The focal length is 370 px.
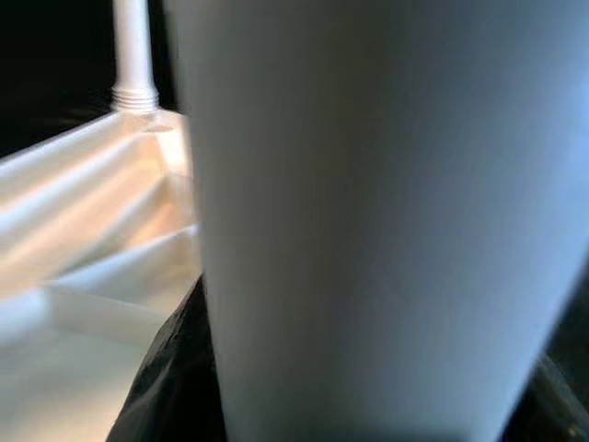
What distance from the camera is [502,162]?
4.5 centimetres

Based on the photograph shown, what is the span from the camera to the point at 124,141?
0.377 m

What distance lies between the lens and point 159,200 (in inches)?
12.22

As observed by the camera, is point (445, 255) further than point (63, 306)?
No

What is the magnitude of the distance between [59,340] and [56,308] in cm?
2.2

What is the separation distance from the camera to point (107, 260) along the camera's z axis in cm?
23.0

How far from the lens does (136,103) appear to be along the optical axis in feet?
1.379

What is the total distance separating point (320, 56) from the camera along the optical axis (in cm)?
4.1

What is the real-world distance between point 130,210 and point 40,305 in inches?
4.16

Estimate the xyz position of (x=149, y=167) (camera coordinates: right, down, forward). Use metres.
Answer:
(-0.138, -0.047, 0.354)

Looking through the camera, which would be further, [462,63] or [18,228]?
[18,228]

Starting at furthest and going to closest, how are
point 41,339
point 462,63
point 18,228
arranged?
1. point 18,228
2. point 41,339
3. point 462,63

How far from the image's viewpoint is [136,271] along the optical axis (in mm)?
232

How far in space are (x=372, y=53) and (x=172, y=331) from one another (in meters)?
0.055

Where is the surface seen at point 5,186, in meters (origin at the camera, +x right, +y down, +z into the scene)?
(-0.219, -0.023, 0.281)

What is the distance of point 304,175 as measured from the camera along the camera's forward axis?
46 millimetres

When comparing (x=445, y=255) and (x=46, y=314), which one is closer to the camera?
(x=445, y=255)

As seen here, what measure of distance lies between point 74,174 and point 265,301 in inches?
12.81

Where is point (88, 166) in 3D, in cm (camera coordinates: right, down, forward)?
(-18.4, -4.5, 33.3)

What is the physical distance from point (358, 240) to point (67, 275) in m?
0.219

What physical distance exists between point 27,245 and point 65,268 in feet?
0.126

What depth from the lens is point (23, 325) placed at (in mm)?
187

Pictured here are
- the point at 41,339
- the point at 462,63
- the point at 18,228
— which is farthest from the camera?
the point at 18,228
